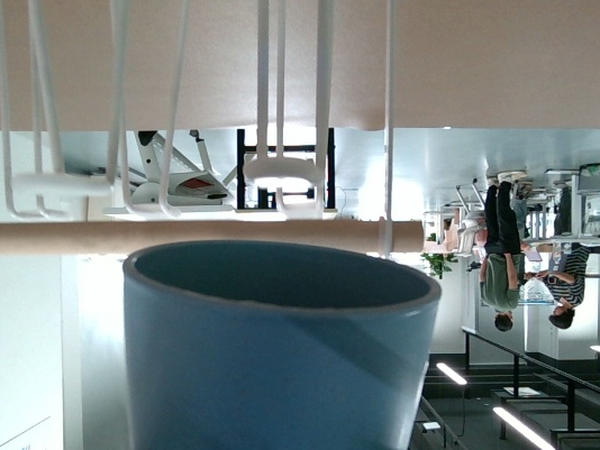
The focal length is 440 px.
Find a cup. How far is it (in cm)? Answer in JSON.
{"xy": [276, 356], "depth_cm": 7.7}
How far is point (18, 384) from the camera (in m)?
2.085
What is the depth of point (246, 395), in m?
0.079
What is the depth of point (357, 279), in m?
0.132
